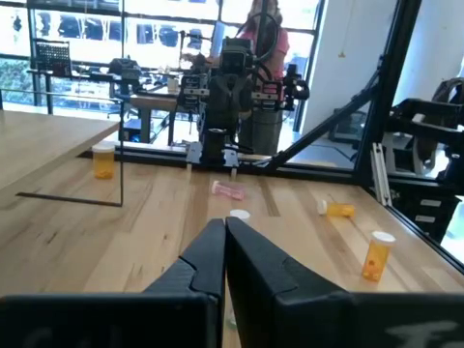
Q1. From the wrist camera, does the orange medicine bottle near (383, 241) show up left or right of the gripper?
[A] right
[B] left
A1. [A] right

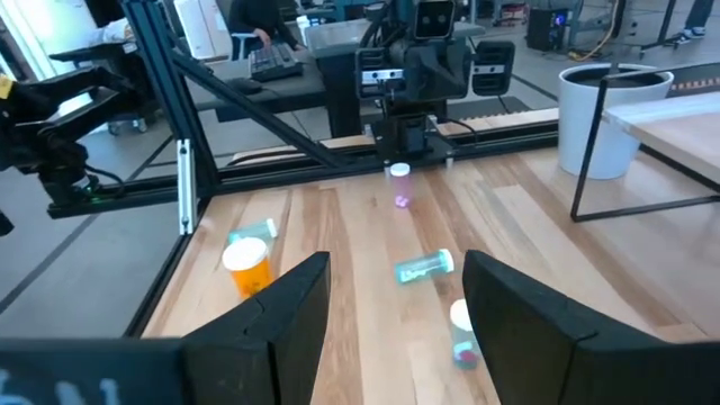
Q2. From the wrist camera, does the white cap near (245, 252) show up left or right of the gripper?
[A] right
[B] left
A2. [B] left

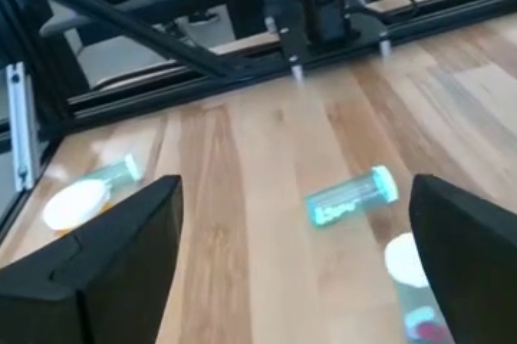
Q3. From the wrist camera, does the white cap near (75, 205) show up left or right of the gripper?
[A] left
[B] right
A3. [A] left

